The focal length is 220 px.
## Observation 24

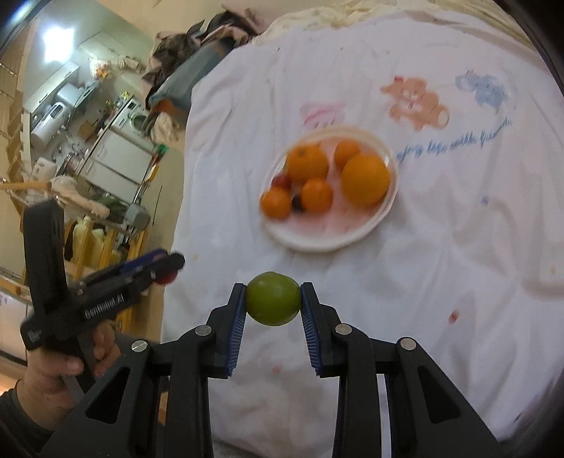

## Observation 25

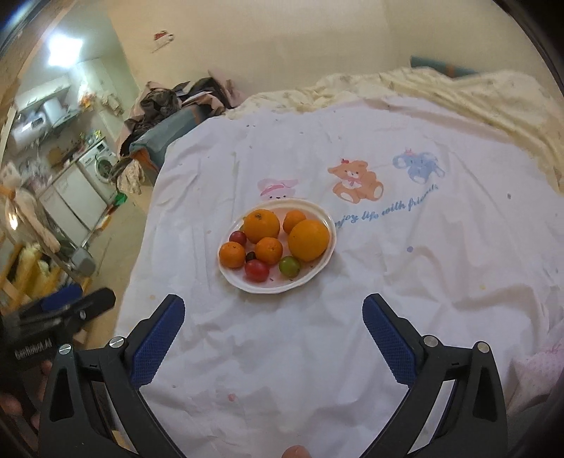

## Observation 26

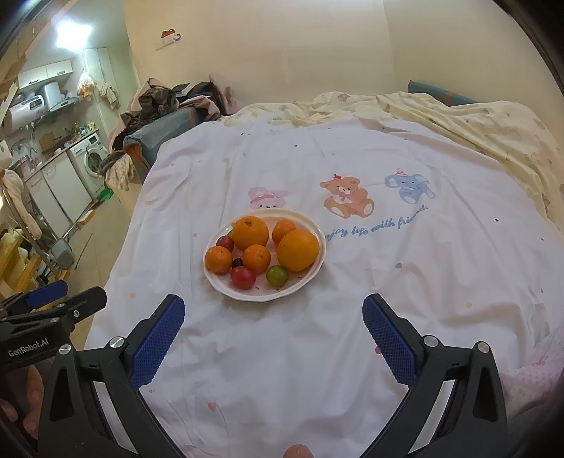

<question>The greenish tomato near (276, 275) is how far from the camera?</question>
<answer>0.306 m.</answer>
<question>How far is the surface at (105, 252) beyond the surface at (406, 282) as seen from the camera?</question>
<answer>0.980 m.</answer>
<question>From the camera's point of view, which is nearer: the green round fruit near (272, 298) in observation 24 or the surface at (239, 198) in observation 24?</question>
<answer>The green round fruit near (272, 298) in observation 24.</answer>
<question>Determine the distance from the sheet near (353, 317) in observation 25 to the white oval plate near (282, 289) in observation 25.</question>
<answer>0.099 m.</answer>
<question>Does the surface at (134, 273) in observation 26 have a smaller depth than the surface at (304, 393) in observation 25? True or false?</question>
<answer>False.</answer>
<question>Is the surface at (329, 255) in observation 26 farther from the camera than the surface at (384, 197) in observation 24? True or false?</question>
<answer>True.</answer>
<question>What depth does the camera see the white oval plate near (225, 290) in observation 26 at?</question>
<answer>0.297 m.</answer>
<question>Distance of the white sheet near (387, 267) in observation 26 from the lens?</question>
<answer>0.292 m.</answer>
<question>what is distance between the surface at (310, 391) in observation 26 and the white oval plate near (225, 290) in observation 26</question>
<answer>0.178 m.</answer>
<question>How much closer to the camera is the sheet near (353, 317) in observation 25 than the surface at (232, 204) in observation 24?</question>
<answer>0.120 m.</answer>
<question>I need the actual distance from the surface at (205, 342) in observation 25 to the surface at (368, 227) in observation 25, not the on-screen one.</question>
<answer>0.307 m.</answer>
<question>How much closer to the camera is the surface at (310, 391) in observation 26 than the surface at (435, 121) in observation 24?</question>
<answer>0.038 m.</answer>
